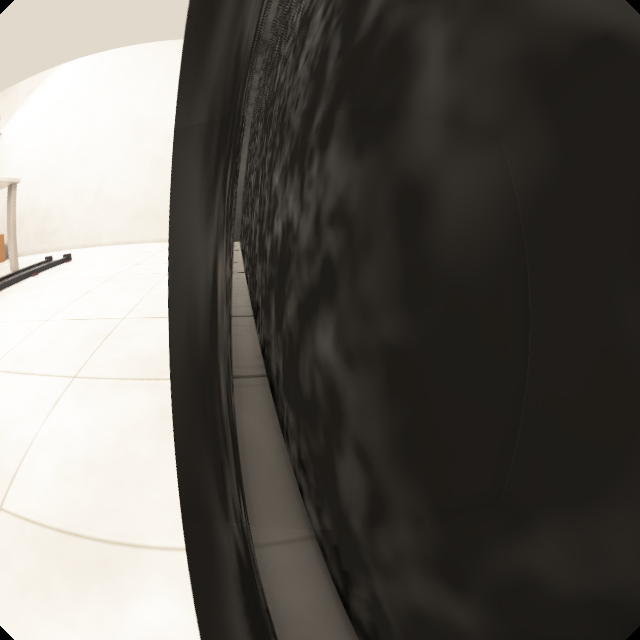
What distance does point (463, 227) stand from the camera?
0.197 ft

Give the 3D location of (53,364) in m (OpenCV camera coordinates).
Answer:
(-0.551, 0.092, 0.349)

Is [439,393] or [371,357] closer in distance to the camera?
[439,393]

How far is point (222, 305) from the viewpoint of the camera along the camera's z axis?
11.1 centimetres

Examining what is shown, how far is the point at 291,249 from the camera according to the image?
25.2 centimetres

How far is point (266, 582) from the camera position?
146 millimetres

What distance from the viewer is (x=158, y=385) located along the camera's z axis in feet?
1.254

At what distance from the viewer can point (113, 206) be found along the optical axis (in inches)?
82.73

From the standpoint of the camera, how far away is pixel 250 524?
0.663 ft

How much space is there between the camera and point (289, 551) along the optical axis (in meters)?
0.180

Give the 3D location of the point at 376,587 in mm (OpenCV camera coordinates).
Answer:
(31, 145, 90)

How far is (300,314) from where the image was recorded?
221 mm

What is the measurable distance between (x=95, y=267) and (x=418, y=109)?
71.32 inches

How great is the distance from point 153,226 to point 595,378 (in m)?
3.129

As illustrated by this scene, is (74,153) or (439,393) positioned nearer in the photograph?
(439,393)

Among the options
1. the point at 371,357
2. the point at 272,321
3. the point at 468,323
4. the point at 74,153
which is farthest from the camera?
the point at 74,153

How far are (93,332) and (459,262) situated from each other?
75.1 centimetres

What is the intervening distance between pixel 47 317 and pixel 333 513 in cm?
95.2

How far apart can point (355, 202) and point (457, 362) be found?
0.294 ft

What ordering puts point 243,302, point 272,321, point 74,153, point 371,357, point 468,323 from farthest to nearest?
point 74,153 → point 243,302 → point 272,321 → point 371,357 → point 468,323

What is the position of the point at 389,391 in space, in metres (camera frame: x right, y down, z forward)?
(0.026, 0.027, 0.096)

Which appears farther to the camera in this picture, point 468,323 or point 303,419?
point 303,419

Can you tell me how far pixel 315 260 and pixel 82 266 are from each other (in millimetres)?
1874
